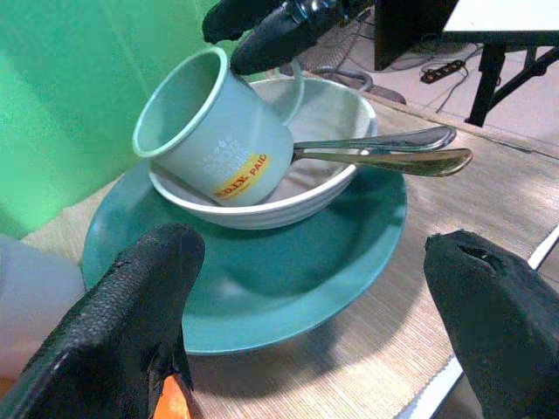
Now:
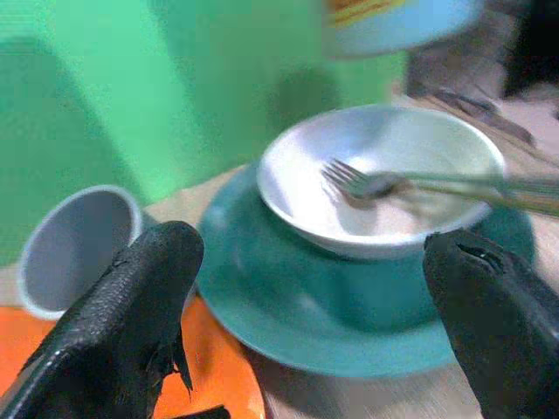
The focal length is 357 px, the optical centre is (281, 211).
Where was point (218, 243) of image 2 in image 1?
[109, 254]
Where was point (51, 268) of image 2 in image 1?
out of view
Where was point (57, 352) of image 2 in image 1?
on the gripper
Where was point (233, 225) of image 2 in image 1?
[124, 232]
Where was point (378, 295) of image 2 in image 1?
[281, 265]
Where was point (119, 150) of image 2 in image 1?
out of view
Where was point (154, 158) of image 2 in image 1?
[21, 180]
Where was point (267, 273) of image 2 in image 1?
hidden
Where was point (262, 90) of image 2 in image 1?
[131, 87]
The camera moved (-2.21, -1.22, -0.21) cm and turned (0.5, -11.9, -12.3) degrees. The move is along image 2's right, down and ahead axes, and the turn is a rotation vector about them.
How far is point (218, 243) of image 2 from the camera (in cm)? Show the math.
In image 1: (109, 254)
Lens distortion: small
Without the rotation = (109, 254) rotated by (-0.5, 11.9, 12.3) degrees = (188, 227)
Shift in x = 188 − 218 = -30 px
Pixels from centre = 188 − 281 = -93 px
Depth = (focal length × move right − pixels from centre × move ahead) / shift = (357 × (-2.21) − (-93) × (-0.21)) / (-30) = (-788.97 − 19.53) / (-30) = -808.5 / (-30) = 26.9 cm
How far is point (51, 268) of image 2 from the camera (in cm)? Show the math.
In image 1: out of view, so can't triangulate
Depth by eye ≈ 21.4 cm
